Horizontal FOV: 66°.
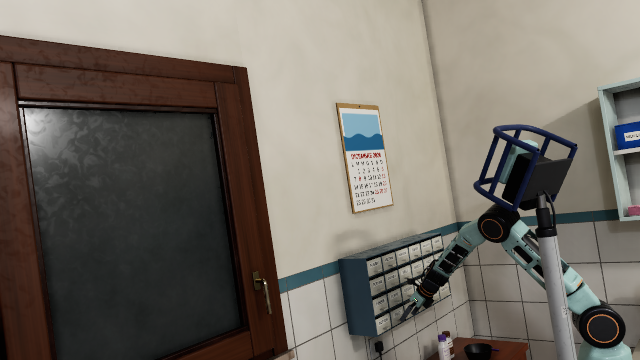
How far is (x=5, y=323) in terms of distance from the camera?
1056 mm

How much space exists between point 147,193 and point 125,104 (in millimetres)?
252

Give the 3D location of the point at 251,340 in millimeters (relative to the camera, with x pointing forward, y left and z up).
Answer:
(1551, 217, -509)

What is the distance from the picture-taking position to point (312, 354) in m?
1.791

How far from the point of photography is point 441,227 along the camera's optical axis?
2658 mm

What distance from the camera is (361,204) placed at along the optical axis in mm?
2124

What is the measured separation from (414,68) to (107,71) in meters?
1.760

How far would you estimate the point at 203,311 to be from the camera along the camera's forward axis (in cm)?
146.2

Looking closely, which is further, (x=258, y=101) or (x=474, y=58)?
(x=474, y=58)

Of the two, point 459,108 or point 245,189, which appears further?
point 459,108

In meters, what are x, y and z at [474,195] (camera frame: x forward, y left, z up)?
(2.722, -0.860, -0.086)

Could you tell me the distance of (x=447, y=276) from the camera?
1.799 m

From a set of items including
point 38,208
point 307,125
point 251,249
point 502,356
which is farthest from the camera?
point 502,356

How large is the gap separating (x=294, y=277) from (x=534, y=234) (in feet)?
2.704

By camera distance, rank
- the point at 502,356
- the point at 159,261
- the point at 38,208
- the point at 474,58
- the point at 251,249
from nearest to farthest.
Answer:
the point at 38,208 < the point at 159,261 < the point at 251,249 < the point at 502,356 < the point at 474,58

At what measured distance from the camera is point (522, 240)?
1.515 m

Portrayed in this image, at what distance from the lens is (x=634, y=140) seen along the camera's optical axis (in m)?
2.046

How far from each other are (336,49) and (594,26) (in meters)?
1.224

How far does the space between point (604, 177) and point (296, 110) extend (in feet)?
4.948

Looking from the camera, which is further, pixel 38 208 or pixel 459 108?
pixel 459 108

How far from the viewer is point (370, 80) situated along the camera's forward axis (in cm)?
232.7

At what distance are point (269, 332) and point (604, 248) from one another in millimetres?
1688

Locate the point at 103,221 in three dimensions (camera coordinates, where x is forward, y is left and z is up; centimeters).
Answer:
(127.3, 56.3, -10.8)
